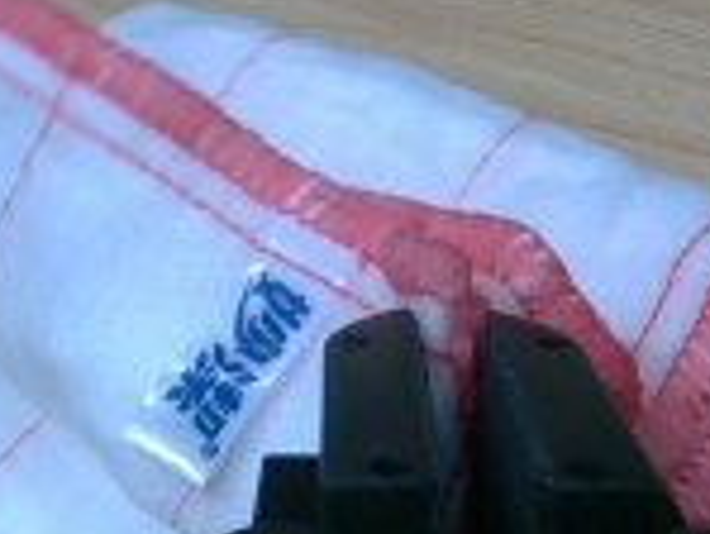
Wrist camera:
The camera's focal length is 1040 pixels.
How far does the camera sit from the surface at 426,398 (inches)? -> 3.4
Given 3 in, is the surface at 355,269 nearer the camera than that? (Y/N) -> N
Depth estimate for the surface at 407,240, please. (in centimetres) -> 10.5
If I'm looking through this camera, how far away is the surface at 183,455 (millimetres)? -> 119
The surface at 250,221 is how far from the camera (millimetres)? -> 131
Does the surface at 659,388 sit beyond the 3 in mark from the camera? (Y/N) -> Y
